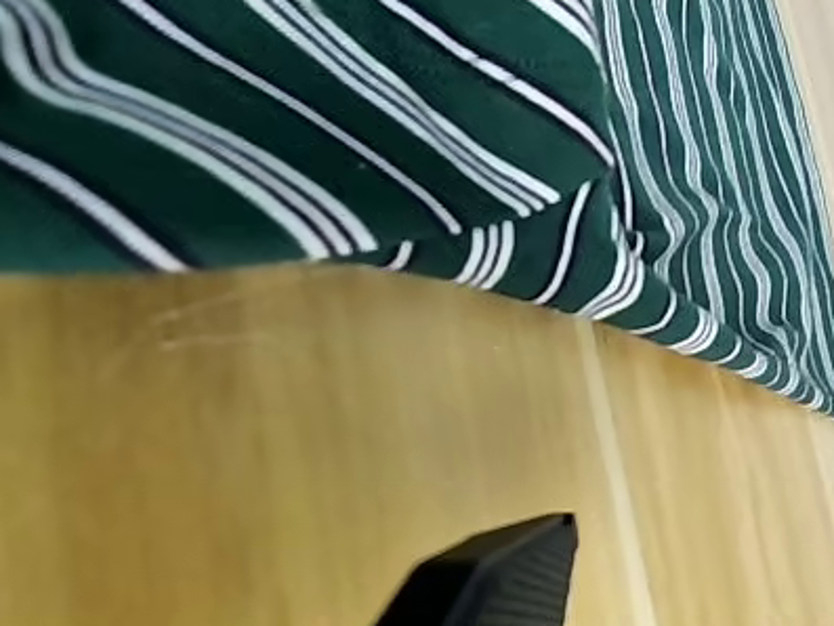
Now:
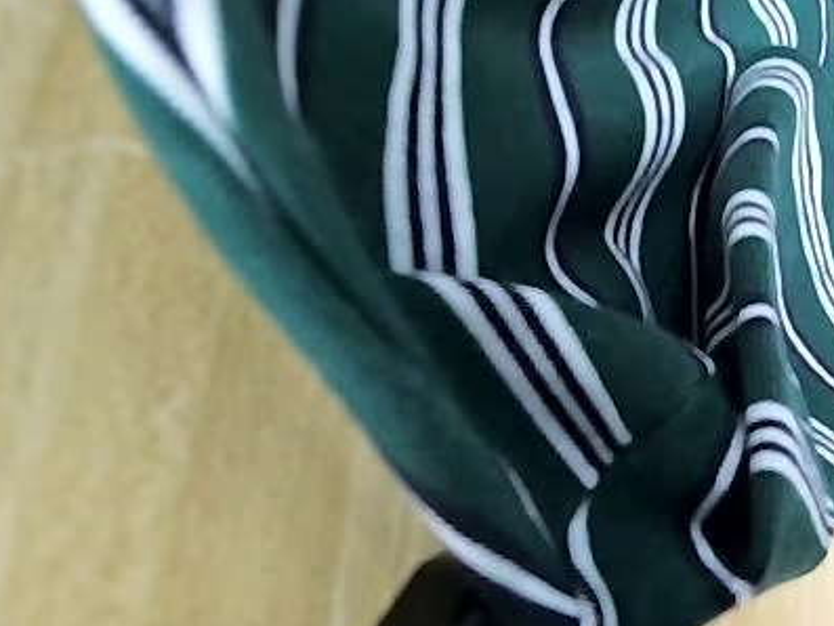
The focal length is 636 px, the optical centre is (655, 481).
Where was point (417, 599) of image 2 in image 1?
on the gripper
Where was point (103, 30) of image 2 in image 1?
out of view
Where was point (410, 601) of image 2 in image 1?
on the gripper
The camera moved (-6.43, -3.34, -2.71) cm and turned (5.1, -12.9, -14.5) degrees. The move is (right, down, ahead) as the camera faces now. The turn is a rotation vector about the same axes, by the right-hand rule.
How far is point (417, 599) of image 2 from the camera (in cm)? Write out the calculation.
Match in image 1: it moves with the camera, so can't triangulate
Depth ≈ 7.2 cm
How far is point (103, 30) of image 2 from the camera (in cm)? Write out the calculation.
Match in image 1: out of view, so can't triangulate
Depth ≈ 7.0 cm
